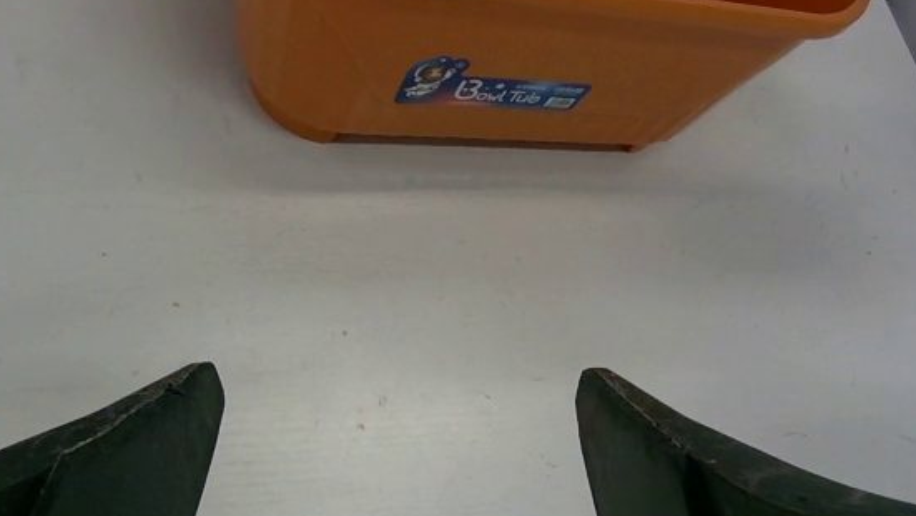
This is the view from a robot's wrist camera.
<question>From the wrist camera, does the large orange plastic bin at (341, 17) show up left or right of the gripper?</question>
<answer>left</answer>
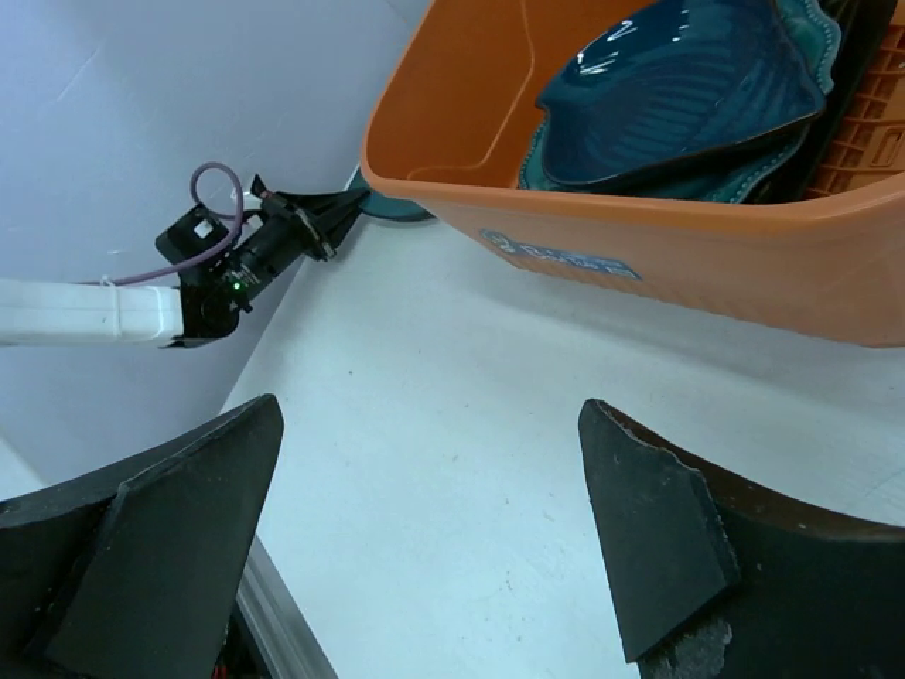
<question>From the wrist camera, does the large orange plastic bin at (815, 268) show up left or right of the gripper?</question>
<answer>right</answer>
